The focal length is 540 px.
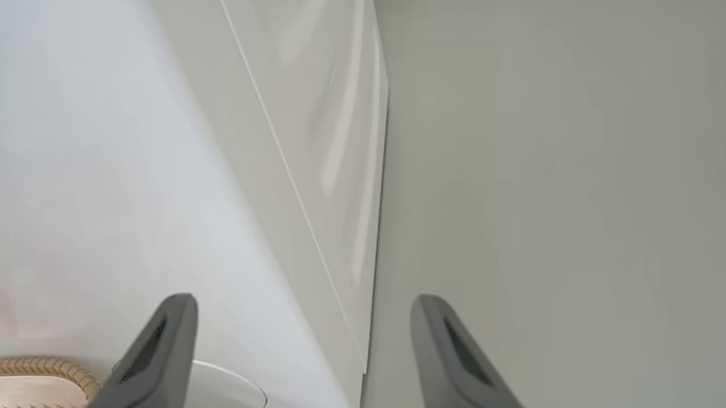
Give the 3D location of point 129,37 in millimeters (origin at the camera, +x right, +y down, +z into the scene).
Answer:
(-71, -51, 157)

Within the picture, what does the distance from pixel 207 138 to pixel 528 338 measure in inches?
12.52

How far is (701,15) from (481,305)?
1.474 ft

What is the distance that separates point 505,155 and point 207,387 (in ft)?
1.209

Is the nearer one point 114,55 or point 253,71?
point 114,55

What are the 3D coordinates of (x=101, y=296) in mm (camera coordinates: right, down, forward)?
(-138, 49, 267)

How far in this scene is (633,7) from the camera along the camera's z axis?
688 mm

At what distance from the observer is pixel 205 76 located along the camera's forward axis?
187 millimetres

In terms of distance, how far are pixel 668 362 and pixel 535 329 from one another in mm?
85

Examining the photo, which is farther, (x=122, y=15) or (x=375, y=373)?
(x=375, y=373)

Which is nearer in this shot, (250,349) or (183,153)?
(183,153)

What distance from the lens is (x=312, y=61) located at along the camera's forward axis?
0.326 m

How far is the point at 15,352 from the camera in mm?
330

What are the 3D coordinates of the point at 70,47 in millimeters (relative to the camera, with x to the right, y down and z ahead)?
(-92, -50, 160)

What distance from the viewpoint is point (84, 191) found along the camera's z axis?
20.8cm

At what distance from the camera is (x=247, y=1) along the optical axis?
231 mm

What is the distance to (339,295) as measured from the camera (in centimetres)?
34.7

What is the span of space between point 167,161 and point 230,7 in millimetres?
68

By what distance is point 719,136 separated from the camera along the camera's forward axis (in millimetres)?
520

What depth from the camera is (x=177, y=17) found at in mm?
171

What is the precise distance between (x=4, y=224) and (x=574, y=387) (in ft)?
1.209

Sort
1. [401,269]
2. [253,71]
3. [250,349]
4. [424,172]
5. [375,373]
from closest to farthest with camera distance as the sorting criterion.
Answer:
[253,71]
[250,349]
[375,373]
[401,269]
[424,172]

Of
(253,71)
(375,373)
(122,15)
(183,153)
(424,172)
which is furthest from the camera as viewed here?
(424,172)
